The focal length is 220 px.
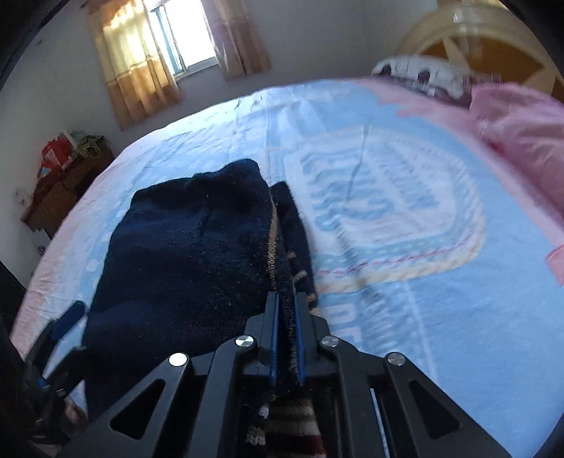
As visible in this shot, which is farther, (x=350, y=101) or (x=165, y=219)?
(x=350, y=101)

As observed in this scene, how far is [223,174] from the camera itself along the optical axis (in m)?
0.188

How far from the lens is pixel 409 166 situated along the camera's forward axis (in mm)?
266

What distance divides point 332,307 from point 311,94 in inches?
29.98

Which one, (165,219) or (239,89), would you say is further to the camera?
(239,89)

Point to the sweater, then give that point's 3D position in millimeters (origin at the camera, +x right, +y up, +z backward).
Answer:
[190,247], at (-67, -4, -142)

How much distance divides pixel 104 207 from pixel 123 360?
0.550 metres

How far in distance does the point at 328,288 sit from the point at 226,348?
0.128 metres

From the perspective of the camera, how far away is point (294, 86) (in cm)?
90.1

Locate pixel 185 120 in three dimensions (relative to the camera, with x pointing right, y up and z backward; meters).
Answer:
(-0.497, 0.613, -0.879)

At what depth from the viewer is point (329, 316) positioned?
16.4 centimetres

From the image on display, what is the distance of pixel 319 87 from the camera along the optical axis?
29.35 inches

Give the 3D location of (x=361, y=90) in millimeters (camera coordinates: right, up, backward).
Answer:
(274, 543, -597)

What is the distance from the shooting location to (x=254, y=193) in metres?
0.169

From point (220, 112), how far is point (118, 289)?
2.919 ft

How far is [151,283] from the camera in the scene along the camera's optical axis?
129 millimetres

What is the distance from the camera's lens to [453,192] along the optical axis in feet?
0.707

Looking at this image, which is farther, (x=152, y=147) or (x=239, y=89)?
(x=239, y=89)
